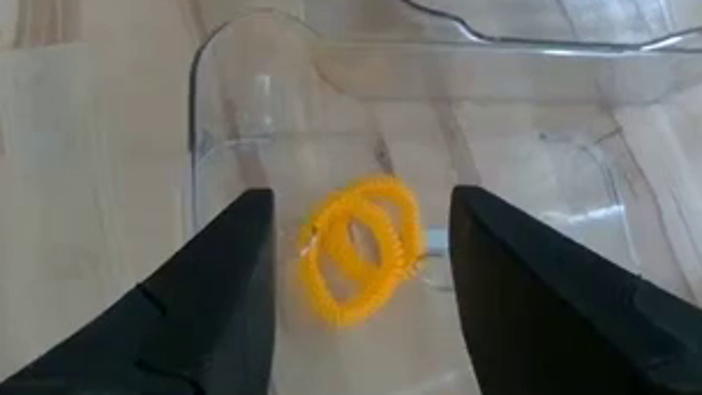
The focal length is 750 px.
Q1. I need the width of the orange spring keychain at <359, 204>. Give it in inches.
A1. Looks like 2.7 inches.

Q2. The orange spring keychain at <359, 204> — depth? Give it in inches.
A2. Somewhere near 13.4 inches.

